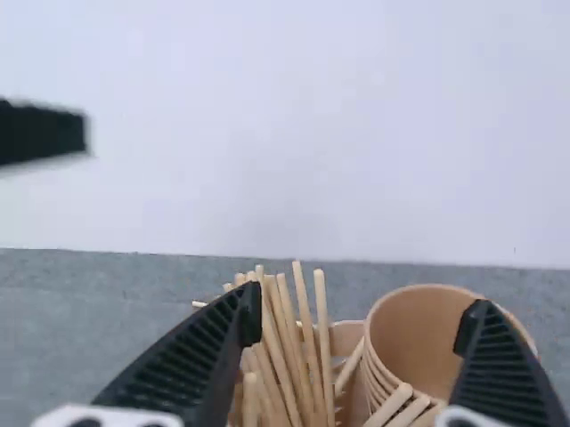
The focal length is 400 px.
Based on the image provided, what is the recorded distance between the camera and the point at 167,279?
49.8 centimetres

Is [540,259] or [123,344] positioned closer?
[123,344]

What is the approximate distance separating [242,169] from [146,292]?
0.187 meters

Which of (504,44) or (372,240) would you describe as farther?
(372,240)

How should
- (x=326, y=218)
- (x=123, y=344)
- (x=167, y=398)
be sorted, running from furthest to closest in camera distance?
1. (x=326, y=218)
2. (x=123, y=344)
3. (x=167, y=398)

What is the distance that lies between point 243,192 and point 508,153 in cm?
32.3

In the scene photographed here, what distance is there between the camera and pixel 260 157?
0.490 meters

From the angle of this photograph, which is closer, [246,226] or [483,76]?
[483,76]

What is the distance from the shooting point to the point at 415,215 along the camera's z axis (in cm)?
52.4

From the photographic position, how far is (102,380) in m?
0.378

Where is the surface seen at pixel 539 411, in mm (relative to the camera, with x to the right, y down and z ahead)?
(46, 37, 75)

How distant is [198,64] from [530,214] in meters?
0.447

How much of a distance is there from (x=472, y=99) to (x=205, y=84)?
297mm

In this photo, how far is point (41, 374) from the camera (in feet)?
1.250

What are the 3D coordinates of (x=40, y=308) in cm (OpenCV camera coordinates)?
(-28.6, 10.7, 45.6)

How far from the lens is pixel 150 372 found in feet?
0.278

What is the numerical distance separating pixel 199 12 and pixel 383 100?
215mm

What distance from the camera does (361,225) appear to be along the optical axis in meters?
0.534

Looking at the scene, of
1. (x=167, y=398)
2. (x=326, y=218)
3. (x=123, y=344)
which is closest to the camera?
(x=167, y=398)

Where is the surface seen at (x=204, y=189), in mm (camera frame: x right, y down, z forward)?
(-113, -32, 514)

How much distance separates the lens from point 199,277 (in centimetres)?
50.2

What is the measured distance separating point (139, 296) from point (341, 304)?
236 millimetres

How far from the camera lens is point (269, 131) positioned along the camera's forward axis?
0.472 m
